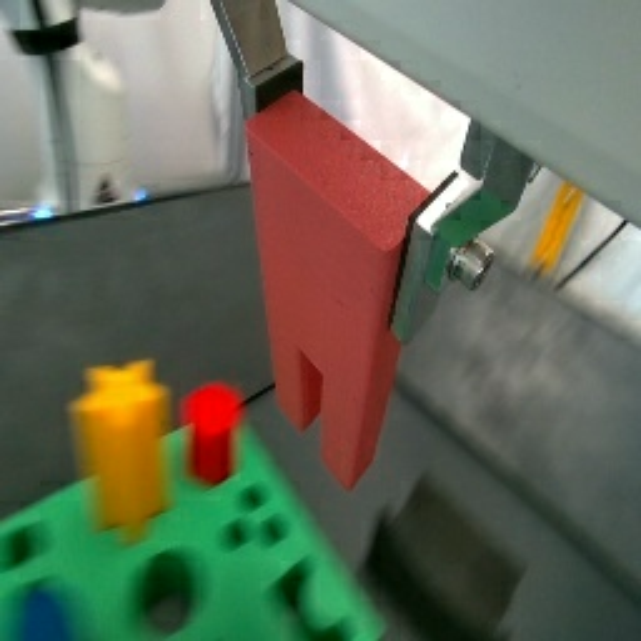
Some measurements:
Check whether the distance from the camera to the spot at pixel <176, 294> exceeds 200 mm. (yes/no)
yes

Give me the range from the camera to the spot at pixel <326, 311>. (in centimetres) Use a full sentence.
The z-distance from the camera to the spot at pixel <326, 311> is 14 cm.

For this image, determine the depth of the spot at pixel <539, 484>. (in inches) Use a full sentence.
The spot at pixel <539, 484> sits 19 in from the camera.

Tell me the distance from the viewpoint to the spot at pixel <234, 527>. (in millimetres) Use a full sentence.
In this image, the depth of the spot at pixel <234, 527> is roughly 348 mm.

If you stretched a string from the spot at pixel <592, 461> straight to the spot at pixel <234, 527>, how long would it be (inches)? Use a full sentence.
From the spot at pixel <592, 461> to the spot at pixel <234, 527> it is 17 in.

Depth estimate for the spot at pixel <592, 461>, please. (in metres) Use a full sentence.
The depth of the spot at pixel <592, 461> is 0.48 m.

